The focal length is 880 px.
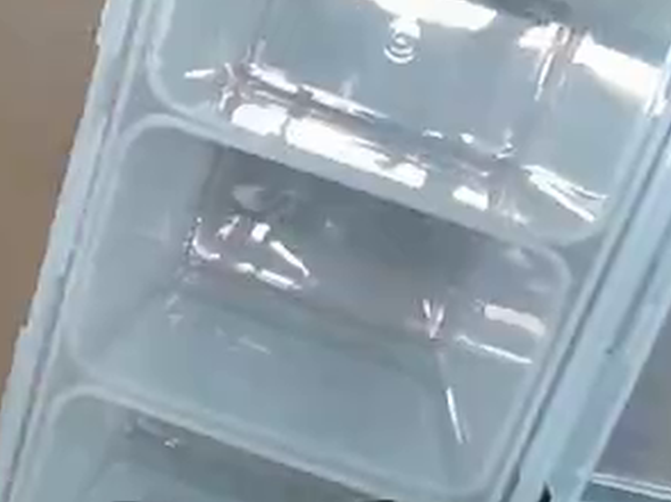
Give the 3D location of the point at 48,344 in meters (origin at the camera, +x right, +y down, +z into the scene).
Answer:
(-0.057, 0.018, 0.171)

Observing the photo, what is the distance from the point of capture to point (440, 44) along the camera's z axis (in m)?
0.249

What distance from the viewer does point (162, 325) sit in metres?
0.226

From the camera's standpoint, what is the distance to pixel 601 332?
168 mm

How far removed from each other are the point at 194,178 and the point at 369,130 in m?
0.052

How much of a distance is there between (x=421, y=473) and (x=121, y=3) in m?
0.113

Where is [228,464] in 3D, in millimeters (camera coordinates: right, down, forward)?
(-32, 64, 260)

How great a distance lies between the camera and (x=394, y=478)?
0.185 meters

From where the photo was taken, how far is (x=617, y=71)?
24.4 centimetres

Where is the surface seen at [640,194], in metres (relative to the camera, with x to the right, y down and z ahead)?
(0.056, -0.010, 0.164)

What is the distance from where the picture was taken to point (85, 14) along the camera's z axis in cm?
25.3

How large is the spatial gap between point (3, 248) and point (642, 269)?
190 millimetres

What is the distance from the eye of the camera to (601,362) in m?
0.169

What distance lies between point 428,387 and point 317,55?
9.9 centimetres

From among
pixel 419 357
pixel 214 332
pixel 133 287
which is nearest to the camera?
pixel 133 287

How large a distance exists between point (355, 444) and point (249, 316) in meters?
0.078

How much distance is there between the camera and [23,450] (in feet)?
0.575

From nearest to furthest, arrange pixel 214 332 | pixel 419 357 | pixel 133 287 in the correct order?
pixel 133 287, pixel 214 332, pixel 419 357

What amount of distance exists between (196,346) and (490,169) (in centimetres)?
9.8

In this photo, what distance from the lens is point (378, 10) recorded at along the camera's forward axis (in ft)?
0.813

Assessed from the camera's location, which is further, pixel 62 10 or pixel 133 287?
pixel 62 10

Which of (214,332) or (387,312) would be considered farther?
(387,312)

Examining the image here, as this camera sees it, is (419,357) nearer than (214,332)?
No
